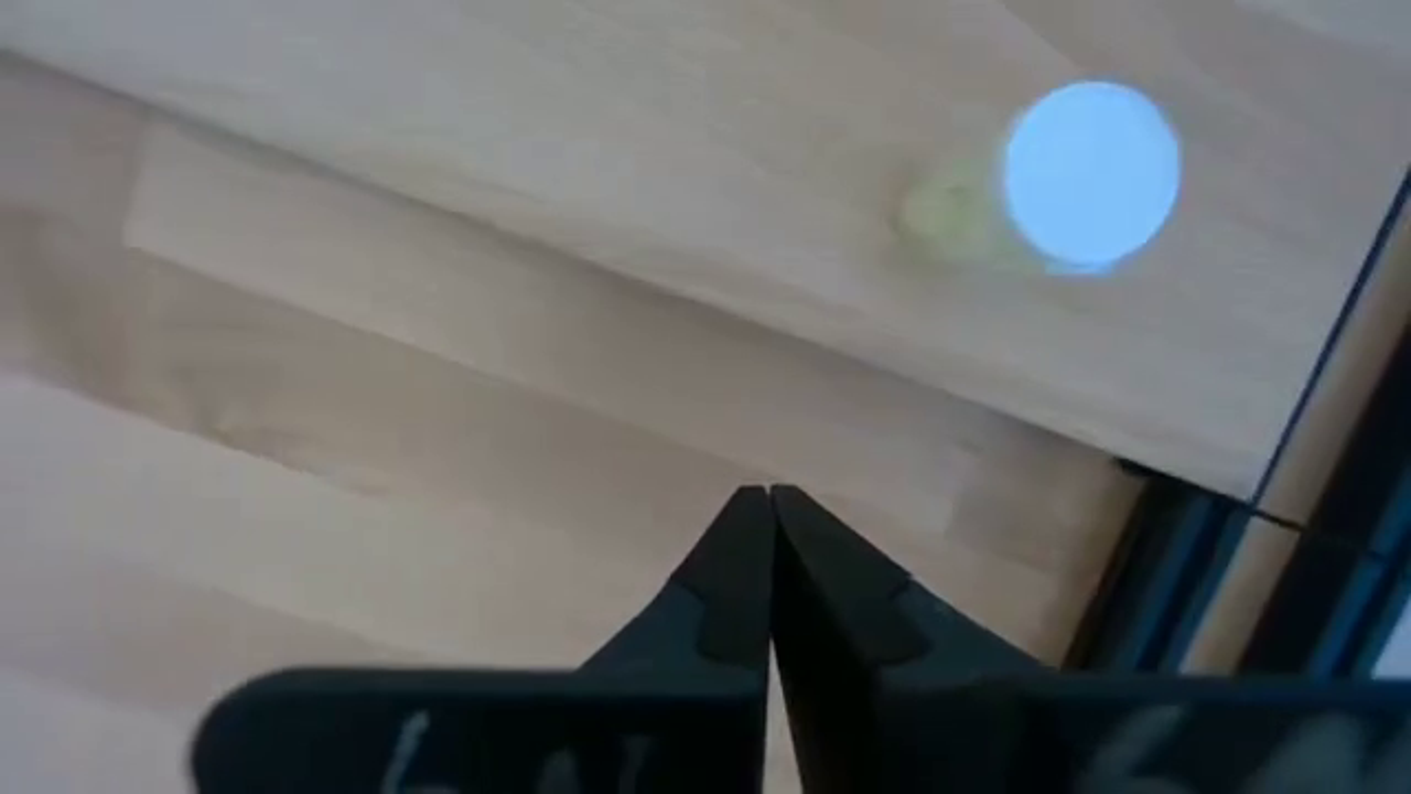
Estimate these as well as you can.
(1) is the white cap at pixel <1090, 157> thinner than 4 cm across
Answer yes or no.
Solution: Yes.
